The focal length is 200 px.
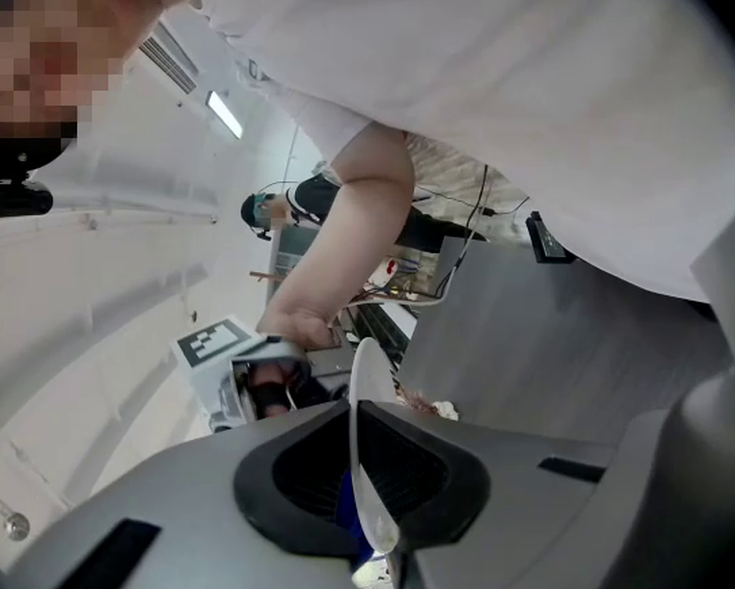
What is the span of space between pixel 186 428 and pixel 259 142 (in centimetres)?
678.5

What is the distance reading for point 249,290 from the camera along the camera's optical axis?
173.61 inches

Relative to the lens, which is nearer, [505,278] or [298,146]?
[505,278]

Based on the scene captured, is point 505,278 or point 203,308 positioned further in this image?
point 203,308

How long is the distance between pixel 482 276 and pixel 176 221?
3.845 m

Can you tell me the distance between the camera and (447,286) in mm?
888

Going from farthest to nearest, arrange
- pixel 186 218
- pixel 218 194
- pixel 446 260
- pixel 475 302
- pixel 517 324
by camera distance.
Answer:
pixel 218 194 > pixel 186 218 > pixel 446 260 > pixel 475 302 > pixel 517 324

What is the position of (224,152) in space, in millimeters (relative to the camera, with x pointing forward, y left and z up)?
(3281, 2965, 3078)

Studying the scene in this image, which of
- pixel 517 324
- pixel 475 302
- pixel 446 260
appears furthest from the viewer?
pixel 446 260

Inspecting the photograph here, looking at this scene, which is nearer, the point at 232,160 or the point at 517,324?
the point at 517,324

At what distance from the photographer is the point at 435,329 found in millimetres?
929

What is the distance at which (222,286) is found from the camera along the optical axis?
13.528ft

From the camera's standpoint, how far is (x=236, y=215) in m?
3.936

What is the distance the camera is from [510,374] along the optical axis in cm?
52.3

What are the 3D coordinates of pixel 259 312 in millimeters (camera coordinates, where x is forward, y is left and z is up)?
(4601, 2644, -418)

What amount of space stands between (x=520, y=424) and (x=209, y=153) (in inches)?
202.27

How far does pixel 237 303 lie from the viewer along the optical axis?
14.355 ft

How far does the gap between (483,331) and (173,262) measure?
14.280 feet

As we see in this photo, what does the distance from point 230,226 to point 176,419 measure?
14.316ft

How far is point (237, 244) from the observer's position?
13.340 ft

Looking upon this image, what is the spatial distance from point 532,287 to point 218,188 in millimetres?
5277

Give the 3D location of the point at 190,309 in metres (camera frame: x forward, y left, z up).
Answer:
(3.401, 3.685, -0.275)

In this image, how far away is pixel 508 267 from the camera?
2.013 feet
